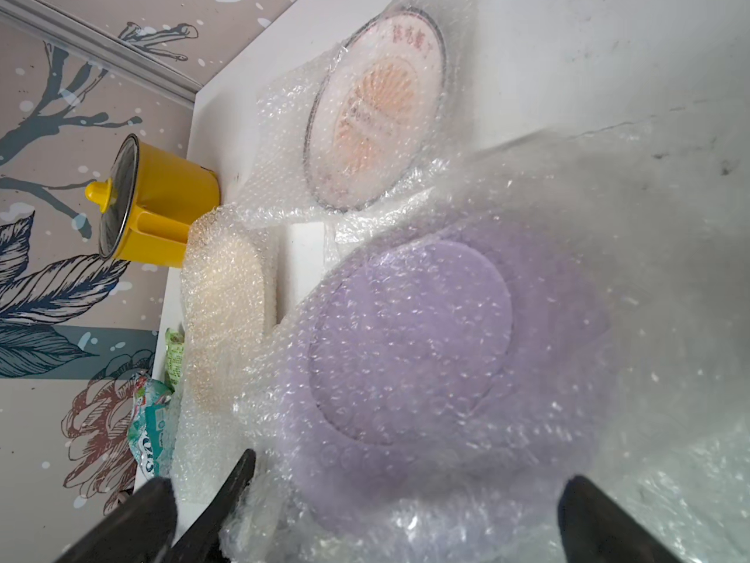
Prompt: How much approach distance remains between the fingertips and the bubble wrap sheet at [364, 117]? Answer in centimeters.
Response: 33.6 cm

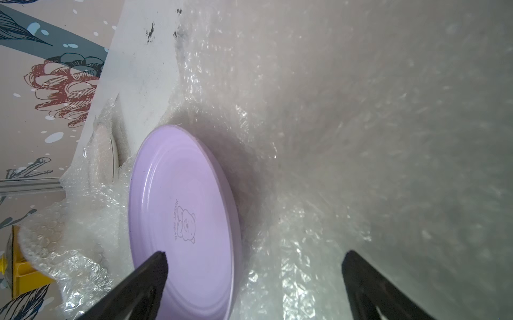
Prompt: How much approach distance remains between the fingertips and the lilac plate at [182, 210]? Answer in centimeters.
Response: 9.7 cm

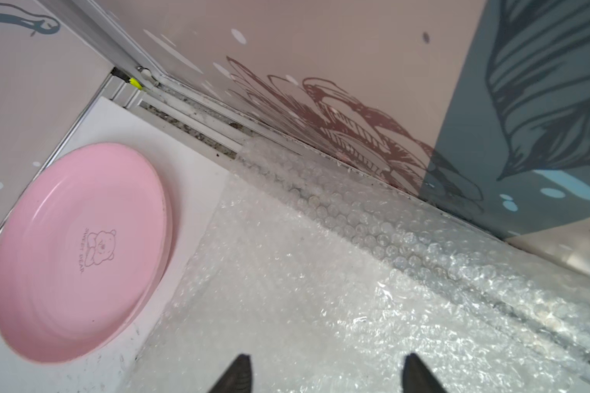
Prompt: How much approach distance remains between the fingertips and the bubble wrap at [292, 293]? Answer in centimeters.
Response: 11.0 cm

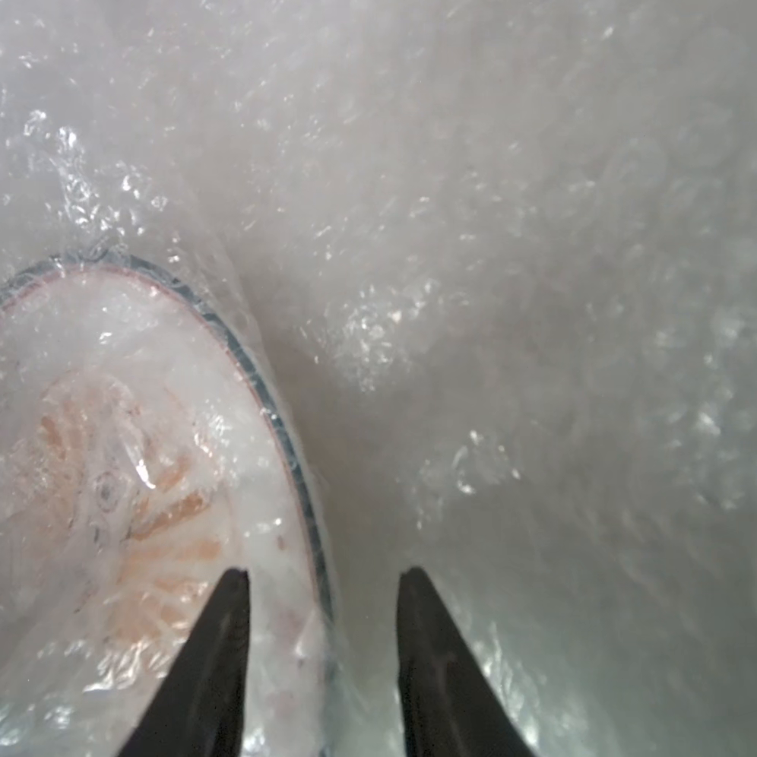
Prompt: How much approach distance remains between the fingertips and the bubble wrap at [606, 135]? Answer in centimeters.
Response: 4.4 cm

